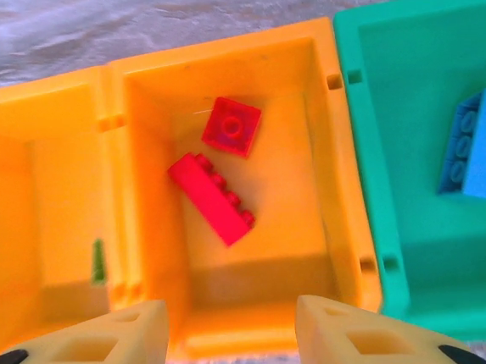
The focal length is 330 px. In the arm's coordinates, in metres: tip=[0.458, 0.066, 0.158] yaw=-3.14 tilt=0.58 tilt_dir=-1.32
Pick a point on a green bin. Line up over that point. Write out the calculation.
Green bin: at (396, 112)
Where the gripper would land: (262, 261)
Offset right in the picture ≈ 0.095 m
Offset up in the picture ≈ 0.101 m
Picture right, in the arm's axes = (cos(yaw), sin(yaw)) = (cos(-3.14), sin(-3.14)) = (-1.000, -0.002)
Picture up, in the arm's axes = (-sin(yaw), cos(yaw)) = (0.002, -1.000)
Move = offset right × picture right + offset up × picture up = 0.095 × (-1.000, -0.002) + 0.101 × (0.002, -1.000) = (-0.095, -0.101) m
Target = tip + move = (0.458, 0.066) + (-0.095, -0.101) = (0.363, -0.035) m
Distance to move = √((-0.095)² + (-0.101)²) = 0.139 m
Already lined up (within 0.02 m)? 0.139 ≥ 0.02, so no
